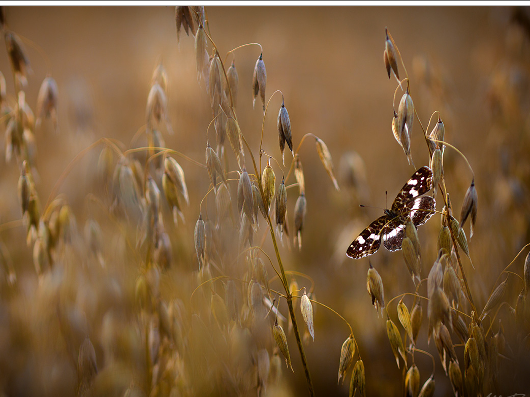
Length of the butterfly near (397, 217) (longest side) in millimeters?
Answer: 45
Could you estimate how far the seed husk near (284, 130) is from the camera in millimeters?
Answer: 147
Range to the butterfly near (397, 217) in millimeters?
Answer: 156
